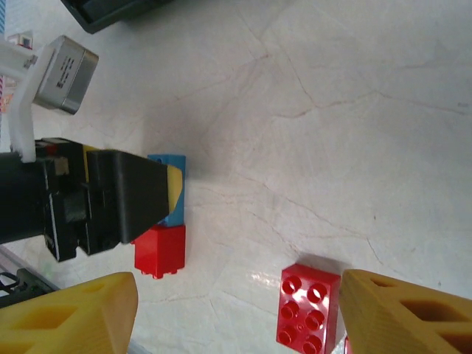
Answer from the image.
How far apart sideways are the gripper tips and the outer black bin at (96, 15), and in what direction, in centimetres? 14.3 left
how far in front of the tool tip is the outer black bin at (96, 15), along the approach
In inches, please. 10.6
